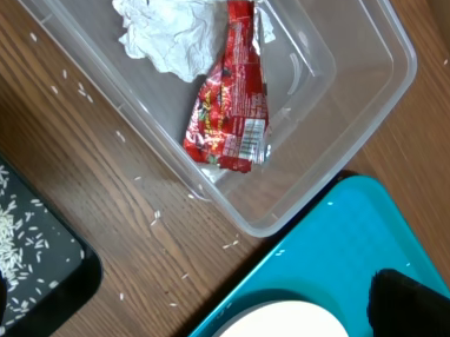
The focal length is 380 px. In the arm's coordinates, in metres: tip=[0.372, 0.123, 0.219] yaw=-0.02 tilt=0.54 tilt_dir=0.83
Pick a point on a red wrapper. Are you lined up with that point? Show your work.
Red wrapper: at (233, 90)
Where the gripper would land: (82, 174)
Error right in the picture: about 0.115 m
Error up in the picture: about 0.069 m
Picture right, in the arm's axes = (cos(yaw), sin(yaw)) = (cos(-0.02), sin(-0.02)) = (1.000, -0.020)
Picture up, in the arm's axes = (-sin(yaw), cos(yaw)) = (0.020, 1.000)
Move = error right * picture right + error up * picture up = 0.115 * (1.000, -0.020) + 0.069 * (0.020, 1.000) = (0.116, 0.067) m
New position = tip + move = (0.372, 0.123) + (0.116, 0.067) = (0.488, 0.190) m
Length of the move = sqrt(0.116^2 + 0.067^2) = 0.134 m
Lined up (within 0.02 m)? 0.134 >= 0.02, so no
